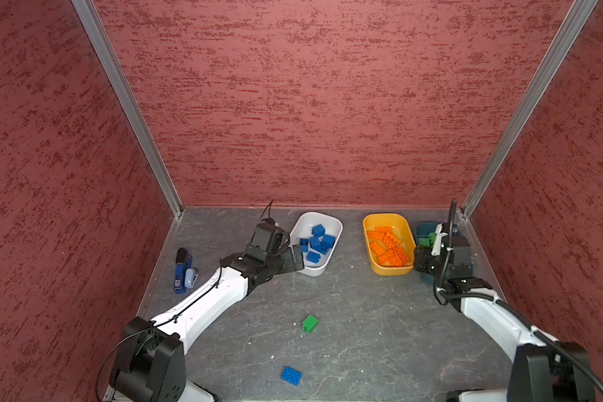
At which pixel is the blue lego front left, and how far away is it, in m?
(291, 375), 0.811 m
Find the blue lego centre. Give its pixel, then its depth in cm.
(327, 241), 109.6 cm
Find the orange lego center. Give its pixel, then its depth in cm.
(375, 245), 109.9 cm
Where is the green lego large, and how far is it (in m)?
(309, 322), 0.898 m
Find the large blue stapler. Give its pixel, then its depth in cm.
(184, 260), 104.8 cm
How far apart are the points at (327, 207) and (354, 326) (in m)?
0.535
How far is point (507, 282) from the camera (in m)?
1.037
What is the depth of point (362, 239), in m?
1.123
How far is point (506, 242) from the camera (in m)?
1.042
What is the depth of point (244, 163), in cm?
110.6
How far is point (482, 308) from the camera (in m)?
0.577
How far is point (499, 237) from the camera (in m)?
1.079
